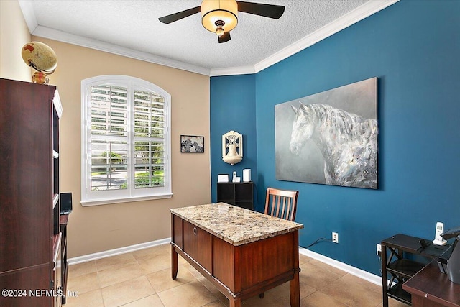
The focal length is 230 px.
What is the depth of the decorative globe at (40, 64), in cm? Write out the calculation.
Endpoints: (39, 41), (39, 83)
Actual size ≈ 26.6 cm
Size in the image = 83 - 41 = 42 px
Distance from the camera = focal length × actual size / size in the image = 230 × 26.6 / 42 = 145.7 cm
